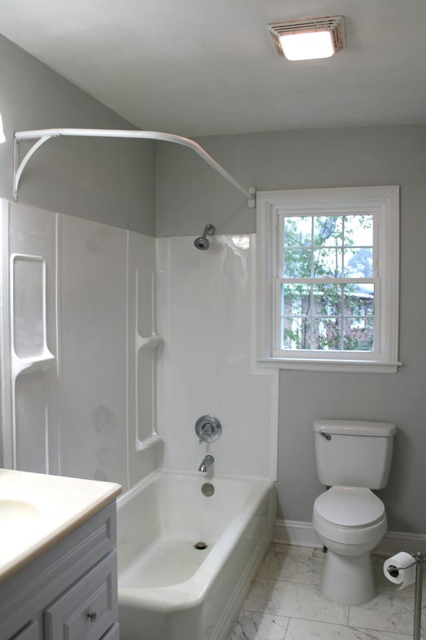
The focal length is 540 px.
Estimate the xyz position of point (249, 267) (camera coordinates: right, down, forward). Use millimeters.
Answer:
(223, -326, 3320)

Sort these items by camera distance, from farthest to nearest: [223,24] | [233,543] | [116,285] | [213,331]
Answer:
1. [213,331]
2. [116,285]
3. [233,543]
4. [223,24]

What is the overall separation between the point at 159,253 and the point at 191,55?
1.43 meters

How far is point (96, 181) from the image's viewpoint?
8.82ft

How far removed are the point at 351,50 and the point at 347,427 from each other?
74.7 inches

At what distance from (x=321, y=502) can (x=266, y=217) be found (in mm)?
1658

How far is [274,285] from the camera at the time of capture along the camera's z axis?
3.36m

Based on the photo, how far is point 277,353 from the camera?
3.35m

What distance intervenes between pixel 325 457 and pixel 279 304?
0.95 meters

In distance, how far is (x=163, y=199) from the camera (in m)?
3.44

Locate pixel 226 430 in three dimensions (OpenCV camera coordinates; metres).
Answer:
(0.09, 0.69, 3.39)

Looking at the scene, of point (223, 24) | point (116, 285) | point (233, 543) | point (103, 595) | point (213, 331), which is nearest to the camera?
point (103, 595)

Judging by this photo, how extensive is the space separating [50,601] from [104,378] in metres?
1.47

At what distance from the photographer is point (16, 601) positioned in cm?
121

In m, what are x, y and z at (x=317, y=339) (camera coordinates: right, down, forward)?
(0.65, 0.12, 3.34)

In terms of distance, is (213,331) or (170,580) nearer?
(170,580)

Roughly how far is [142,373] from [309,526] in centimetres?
138

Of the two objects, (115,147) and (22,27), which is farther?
(115,147)

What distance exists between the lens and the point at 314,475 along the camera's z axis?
3268 mm

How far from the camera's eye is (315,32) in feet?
6.53

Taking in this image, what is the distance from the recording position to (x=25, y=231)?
211 centimetres

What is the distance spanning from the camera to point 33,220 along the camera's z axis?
2.16 metres

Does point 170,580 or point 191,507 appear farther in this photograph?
point 191,507
